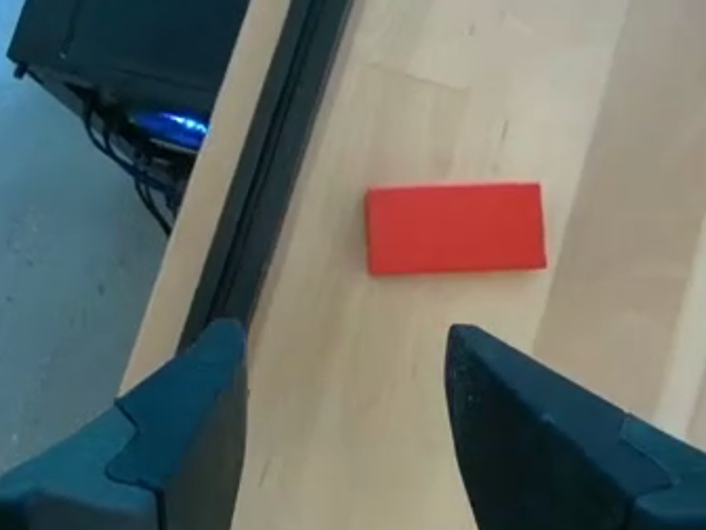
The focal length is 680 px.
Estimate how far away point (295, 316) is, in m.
0.246
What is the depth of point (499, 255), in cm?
23.4
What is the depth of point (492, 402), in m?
0.085
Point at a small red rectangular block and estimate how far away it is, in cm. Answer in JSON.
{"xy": [442, 228], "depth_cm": 23.5}
